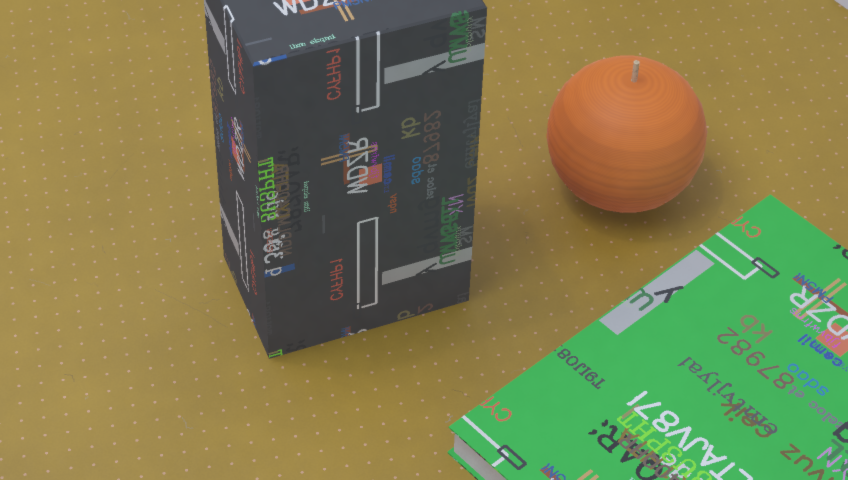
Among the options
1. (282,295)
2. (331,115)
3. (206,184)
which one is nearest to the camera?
(331,115)

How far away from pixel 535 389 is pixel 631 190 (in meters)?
0.104

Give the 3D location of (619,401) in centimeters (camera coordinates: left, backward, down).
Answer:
(-7.5, -75.6, 6.2)

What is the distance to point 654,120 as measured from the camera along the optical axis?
803mm

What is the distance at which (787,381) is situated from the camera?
0.765 metres

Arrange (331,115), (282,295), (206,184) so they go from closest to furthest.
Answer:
(331,115) < (282,295) < (206,184)

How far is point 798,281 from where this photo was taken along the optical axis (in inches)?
31.49

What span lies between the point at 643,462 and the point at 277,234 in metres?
0.162

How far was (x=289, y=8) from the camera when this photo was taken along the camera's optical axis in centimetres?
68.8

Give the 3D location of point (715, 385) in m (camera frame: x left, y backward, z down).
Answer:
(-0.113, -0.763, 0.057)

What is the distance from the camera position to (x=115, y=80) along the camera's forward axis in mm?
895

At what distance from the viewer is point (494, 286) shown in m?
0.817

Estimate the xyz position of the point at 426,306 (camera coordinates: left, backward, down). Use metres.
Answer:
(-0.001, -0.802, 0.027)

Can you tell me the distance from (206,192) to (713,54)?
9.76 inches

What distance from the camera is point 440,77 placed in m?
0.709

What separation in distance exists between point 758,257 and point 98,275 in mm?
273

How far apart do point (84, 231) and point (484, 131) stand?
183 millimetres

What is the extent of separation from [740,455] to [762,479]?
0.043 feet

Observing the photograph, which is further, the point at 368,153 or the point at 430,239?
the point at 430,239

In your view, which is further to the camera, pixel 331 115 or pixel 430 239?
pixel 430 239

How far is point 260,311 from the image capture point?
2.550 feet

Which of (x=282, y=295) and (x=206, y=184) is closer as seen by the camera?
(x=282, y=295)

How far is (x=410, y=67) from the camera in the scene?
2.293ft
